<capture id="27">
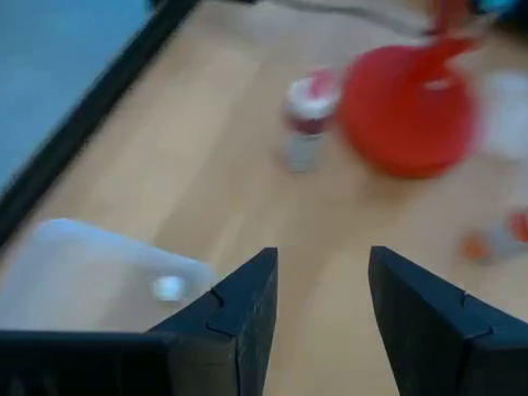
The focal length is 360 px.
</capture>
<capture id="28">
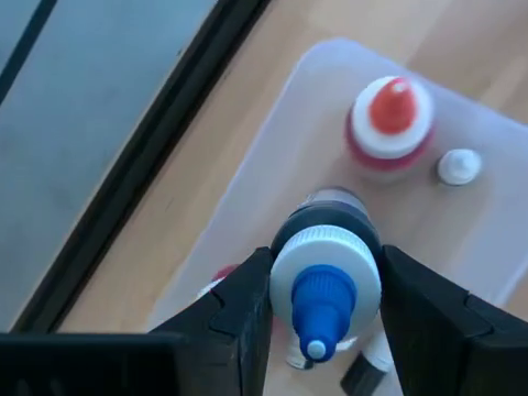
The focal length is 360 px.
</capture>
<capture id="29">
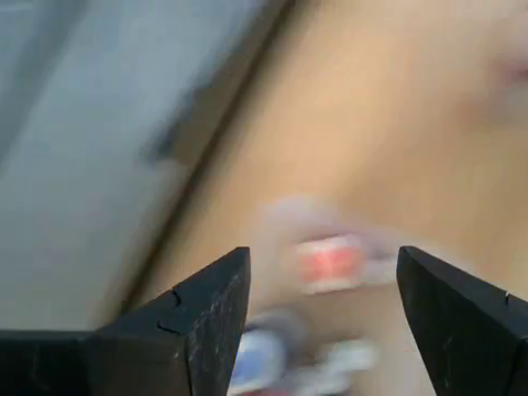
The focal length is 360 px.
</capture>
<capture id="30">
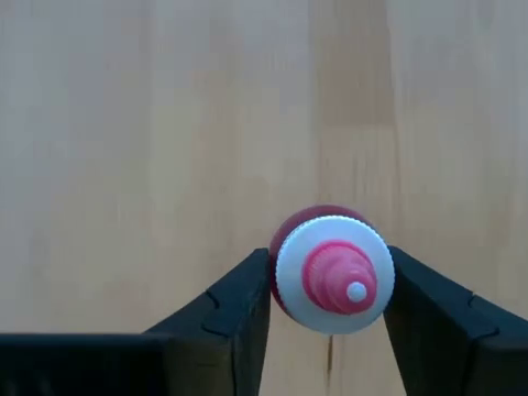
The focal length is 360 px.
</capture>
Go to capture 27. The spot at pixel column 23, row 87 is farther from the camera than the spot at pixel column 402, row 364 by 90.2 cm.
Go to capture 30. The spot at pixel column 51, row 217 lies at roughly 20.7 cm from the camera.
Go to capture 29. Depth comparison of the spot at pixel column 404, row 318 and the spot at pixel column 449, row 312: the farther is the spot at pixel column 404, row 318.
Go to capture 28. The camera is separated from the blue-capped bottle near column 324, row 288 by 7.8 cm.
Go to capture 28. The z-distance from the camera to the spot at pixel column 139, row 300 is 25.7 cm.
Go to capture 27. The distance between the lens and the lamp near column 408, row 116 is 33.3 cm.
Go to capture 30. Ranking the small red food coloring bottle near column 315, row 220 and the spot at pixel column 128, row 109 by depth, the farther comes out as the spot at pixel column 128, row 109.
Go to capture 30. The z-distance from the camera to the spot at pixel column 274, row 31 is 20.8 cm.
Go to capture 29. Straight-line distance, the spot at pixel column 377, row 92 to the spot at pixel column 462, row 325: 24.1 cm.
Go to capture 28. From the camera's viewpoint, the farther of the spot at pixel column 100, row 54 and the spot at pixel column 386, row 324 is the spot at pixel column 100, row 54.
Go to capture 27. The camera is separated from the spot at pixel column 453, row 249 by 31.4 cm.
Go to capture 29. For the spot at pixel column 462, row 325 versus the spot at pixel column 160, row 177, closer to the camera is the spot at pixel column 462, row 325.
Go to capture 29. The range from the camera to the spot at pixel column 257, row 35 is 30.7 cm.
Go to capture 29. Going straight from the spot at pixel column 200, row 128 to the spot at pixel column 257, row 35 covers 9.3 cm.
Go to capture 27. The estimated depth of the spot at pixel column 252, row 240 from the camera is 30.7 cm.
